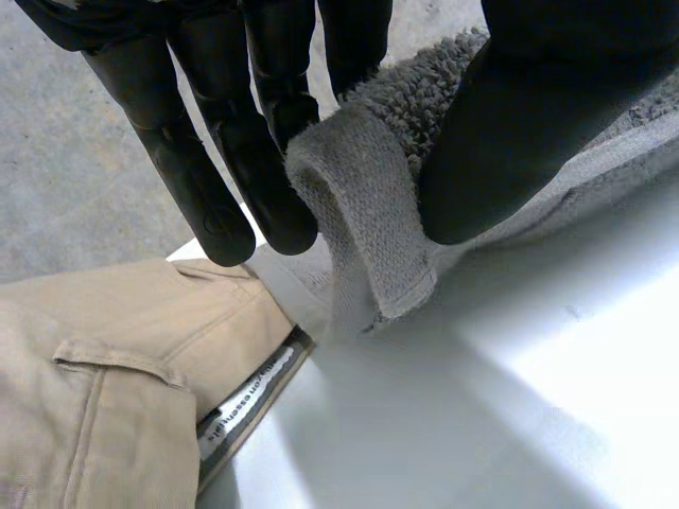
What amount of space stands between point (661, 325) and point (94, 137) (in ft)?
1.940

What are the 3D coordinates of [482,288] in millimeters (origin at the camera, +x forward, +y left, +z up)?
(202, -69, -15)

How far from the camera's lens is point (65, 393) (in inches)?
5.69

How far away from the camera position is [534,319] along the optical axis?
17.4 centimetres

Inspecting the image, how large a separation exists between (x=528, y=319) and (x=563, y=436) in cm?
5.2

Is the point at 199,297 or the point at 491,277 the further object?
the point at 199,297

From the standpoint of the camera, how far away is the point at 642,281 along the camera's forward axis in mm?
162

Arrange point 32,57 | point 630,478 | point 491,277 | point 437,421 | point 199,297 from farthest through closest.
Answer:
point 32,57 → point 199,297 → point 491,277 → point 437,421 → point 630,478

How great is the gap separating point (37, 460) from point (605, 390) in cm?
17.9

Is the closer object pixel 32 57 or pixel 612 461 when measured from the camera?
pixel 612 461

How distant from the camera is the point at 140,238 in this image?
576 mm

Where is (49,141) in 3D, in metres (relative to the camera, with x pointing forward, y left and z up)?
(0.502, 0.355, 0.142)

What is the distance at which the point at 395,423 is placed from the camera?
0.170 metres

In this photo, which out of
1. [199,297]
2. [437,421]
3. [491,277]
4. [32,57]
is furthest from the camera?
[32,57]

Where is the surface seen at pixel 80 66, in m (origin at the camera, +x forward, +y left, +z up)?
(0.494, 0.312, 0.230)

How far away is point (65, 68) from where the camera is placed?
48.9cm

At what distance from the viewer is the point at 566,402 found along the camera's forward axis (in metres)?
0.143

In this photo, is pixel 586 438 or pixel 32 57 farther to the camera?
pixel 32 57

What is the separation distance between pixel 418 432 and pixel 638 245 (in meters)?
0.122

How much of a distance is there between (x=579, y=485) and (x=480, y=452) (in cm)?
3.1

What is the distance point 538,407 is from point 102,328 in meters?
0.218

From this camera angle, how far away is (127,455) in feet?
0.446

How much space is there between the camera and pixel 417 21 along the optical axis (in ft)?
2.121
